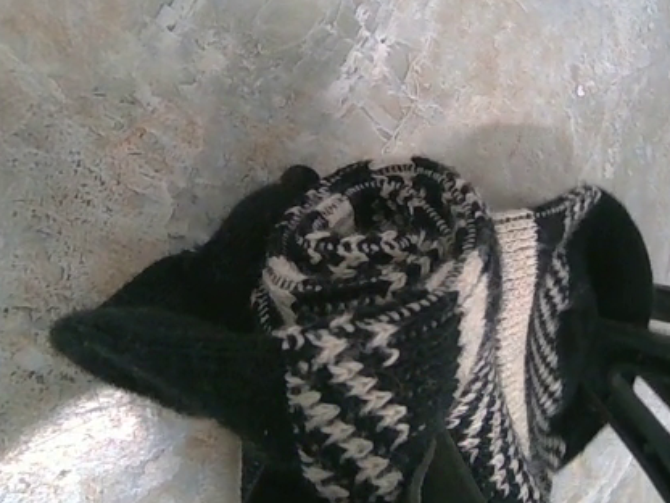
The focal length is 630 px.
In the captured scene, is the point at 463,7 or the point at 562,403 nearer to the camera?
the point at 463,7

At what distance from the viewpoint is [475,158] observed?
0.474 ft

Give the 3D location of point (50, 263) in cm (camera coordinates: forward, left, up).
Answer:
(9.3, 4.2, -0.2)

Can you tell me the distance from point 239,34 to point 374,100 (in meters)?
0.03

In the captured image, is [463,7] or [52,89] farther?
[463,7]

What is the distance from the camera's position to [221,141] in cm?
10.5

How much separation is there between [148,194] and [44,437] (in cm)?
4.0

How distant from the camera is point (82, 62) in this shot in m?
0.09

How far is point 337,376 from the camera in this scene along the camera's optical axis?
68 millimetres

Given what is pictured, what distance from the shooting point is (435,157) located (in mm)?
136

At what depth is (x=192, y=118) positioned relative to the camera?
10.1cm

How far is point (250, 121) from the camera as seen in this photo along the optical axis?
107 millimetres

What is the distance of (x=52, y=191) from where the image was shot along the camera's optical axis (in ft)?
0.30

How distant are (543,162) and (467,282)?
0.304 ft

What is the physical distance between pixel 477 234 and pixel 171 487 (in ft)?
0.24

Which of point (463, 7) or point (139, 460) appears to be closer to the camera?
point (139, 460)

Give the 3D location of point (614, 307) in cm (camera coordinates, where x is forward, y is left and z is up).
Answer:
(16.9, -7.5, -1.5)
